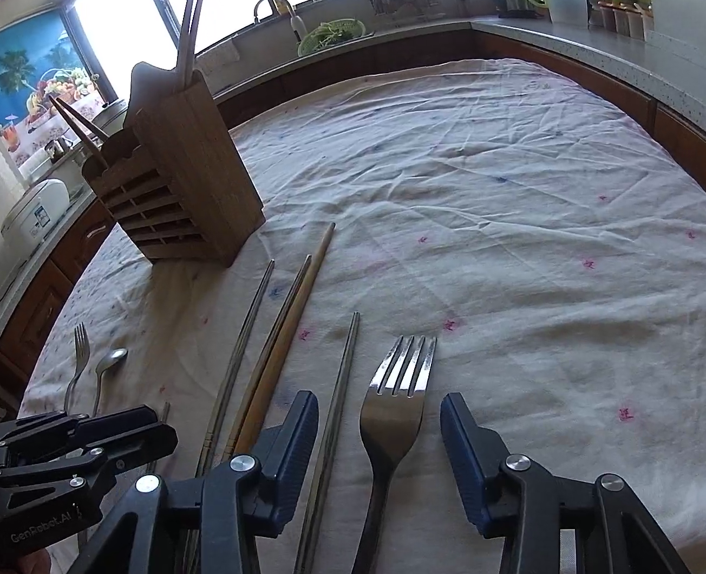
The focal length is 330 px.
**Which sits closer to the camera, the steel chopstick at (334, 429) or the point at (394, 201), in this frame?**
The steel chopstick at (334, 429).

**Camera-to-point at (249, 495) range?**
6.9 centimetres.

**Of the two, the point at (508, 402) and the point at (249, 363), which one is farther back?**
The point at (249, 363).

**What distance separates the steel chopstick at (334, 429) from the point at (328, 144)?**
31.0 centimetres.

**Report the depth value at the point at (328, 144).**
35.0 centimetres.

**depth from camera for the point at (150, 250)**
29.2 centimetres.

